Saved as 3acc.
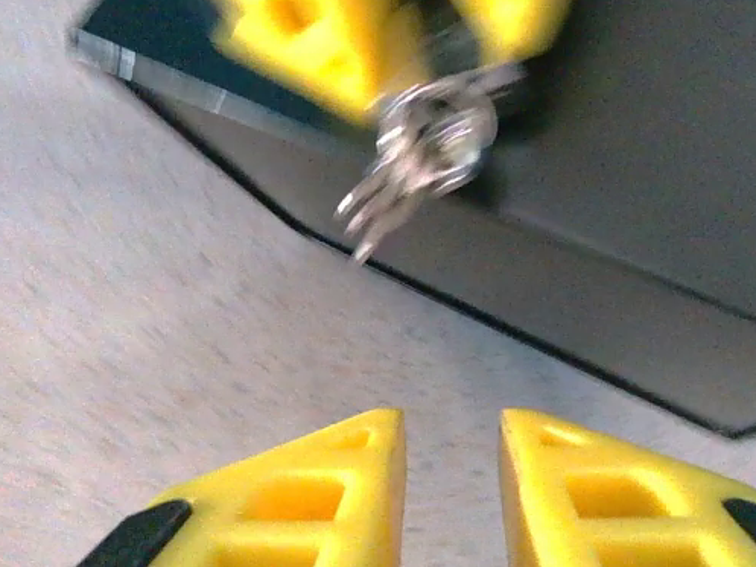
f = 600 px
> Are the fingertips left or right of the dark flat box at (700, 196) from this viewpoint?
Left
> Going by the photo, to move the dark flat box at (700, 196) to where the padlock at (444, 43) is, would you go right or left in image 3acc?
Left
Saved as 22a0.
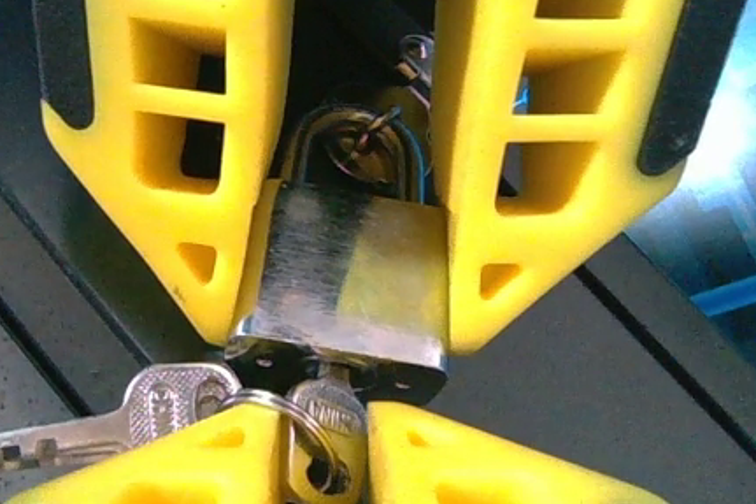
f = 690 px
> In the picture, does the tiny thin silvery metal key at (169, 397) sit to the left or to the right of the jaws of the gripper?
Left
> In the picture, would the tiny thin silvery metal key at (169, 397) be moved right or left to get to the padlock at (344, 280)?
Right
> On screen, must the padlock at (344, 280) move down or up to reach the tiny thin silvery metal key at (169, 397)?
Down
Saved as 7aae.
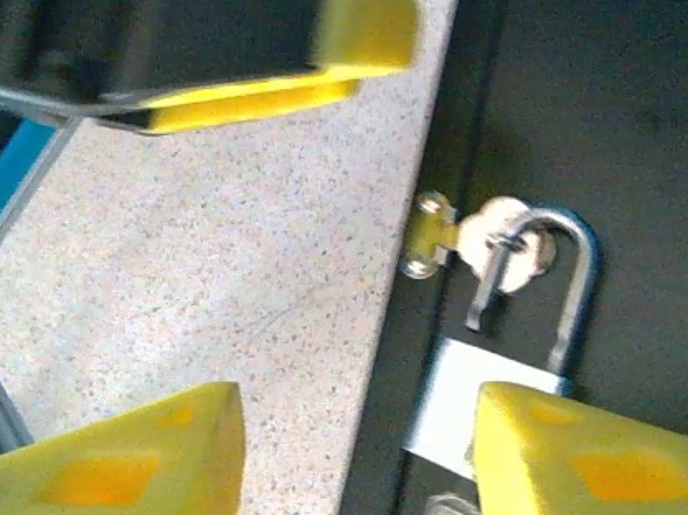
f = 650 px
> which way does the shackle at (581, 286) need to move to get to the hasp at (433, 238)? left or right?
Left
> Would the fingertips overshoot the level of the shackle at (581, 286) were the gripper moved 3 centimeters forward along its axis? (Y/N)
N
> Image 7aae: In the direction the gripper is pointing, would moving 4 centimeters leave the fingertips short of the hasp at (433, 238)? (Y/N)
Y
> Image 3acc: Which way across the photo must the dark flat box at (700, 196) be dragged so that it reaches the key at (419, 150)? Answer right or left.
Left
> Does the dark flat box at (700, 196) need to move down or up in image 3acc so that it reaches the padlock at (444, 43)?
Up
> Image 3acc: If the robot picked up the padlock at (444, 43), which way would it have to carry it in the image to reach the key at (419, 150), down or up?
Down
